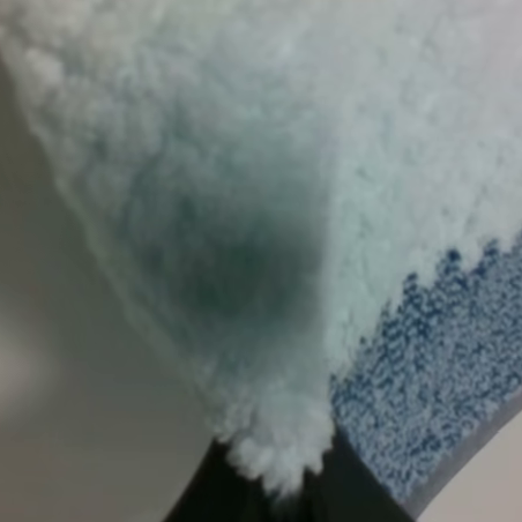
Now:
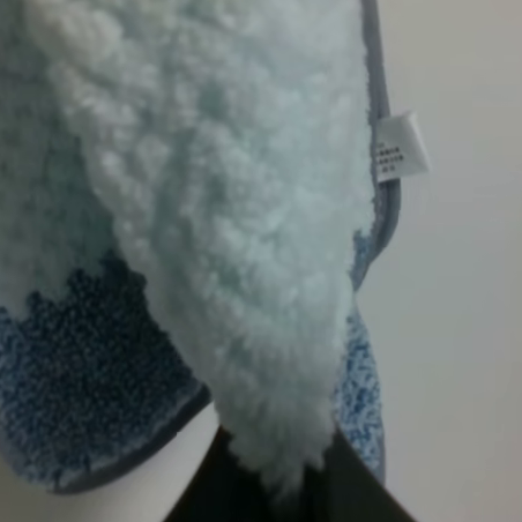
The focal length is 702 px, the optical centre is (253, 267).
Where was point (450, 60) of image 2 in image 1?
out of view
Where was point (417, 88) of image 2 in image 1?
out of view
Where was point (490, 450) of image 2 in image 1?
out of view
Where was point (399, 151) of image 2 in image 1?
out of view
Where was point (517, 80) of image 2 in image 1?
out of view
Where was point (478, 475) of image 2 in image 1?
out of view
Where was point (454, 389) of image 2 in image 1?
out of view
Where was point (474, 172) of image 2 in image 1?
out of view
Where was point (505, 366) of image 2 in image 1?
out of view
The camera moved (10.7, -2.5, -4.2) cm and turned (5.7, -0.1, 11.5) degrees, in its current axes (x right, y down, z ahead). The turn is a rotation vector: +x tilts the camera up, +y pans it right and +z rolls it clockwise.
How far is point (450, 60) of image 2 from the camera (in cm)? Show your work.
Same point in image 1: out of view, so can't triangulate
Depth ≈ 24.0 cm
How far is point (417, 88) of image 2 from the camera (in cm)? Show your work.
Same point in image 1: out of view, so can't triangulate
Depth ≈ 23.8 cm
